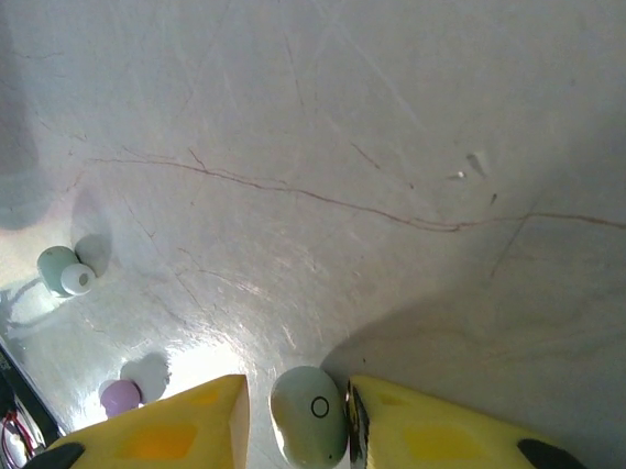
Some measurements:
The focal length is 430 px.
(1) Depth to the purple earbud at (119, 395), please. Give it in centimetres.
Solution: ~17.3 cm.
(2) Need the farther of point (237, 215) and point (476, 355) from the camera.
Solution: Point (237, 215).
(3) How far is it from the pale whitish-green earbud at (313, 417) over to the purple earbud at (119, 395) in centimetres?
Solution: ~12.0 cm.
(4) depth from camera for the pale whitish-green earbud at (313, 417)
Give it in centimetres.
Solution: ~8.7 cm.
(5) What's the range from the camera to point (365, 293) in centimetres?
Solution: ~8.2 cm.
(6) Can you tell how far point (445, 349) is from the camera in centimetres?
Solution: ~7.5 cm.
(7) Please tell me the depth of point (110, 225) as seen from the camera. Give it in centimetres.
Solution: ~14.5 cm.
